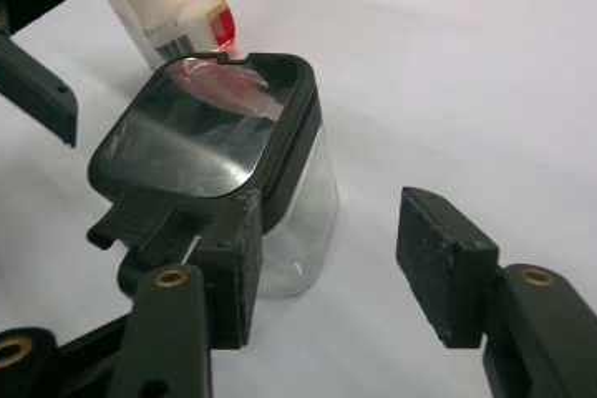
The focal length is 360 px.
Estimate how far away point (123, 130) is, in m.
0.135
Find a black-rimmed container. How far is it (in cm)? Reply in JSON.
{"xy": [216, 136], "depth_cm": 12.7}
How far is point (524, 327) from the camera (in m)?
0.058
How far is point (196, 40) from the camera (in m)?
0.232
